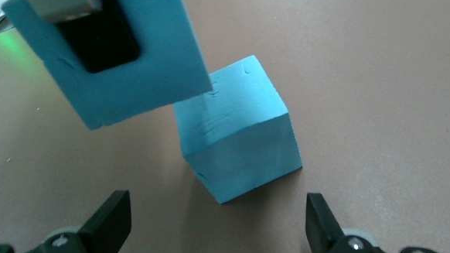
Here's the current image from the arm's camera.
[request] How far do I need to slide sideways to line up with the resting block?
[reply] 1.0 cm to the right
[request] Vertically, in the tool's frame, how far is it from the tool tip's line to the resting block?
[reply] 3.8 cm up
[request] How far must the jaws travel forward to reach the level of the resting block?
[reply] Roughly 0.7 cm
